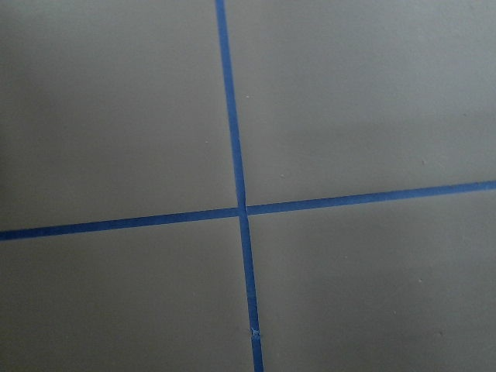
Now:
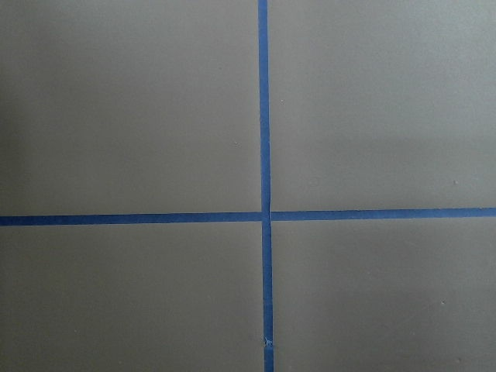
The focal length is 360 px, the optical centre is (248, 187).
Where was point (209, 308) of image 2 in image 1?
[195, 305]
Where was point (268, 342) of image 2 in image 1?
[255, 332]
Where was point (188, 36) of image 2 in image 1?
[150, 41]
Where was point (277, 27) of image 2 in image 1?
[237, 25]
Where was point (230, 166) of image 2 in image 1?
[203, 165]
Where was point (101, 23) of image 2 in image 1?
[64, 37]
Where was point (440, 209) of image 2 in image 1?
[411, 189]
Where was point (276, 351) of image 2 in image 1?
[263, 340]
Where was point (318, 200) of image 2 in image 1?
[291, 191]
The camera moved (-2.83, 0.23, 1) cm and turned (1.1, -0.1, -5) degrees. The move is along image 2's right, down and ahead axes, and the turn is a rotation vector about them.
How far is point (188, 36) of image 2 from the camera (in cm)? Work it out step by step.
In image 1: (150, 41)
Lens distortion: small
Without the rotation = (150, 41) rotated by (-1.1, 0.1, 5) degrees = (164, 41)
Parallax in x = 164 − 188 = -24 px
Pixels from centre = 164 − 248 = -84 px
Depth = (focal length × move right − pixels from centre × move ahead) ÷ parallax = (360 × (-2.83) − (-84) × 1) ÷ (-24) = (-1018.8 − (-84)) ÷ (-24) = -934.8 ÷ (-24) = 38.9 cm
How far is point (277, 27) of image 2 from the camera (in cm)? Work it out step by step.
In image 1: (237, 25)
Lens distortion: small
Without the rotation = (237, 25) rotated by (-1.1, 0.1, 5) degrees = (251, 33)
Parallax in x = 251 − 277 = -26 px
Pixels from centre = 251 − 248 = 3 px
Depth = (focal length × move right − pixels from centre × move ahead) ÷ parallax = (360 × (-2.83) − 3 × 1) ÷ (-26) = (-1018.8 − 3) ÷ (-26) = -1021.8 ÷ (-26) = 39.3 cm
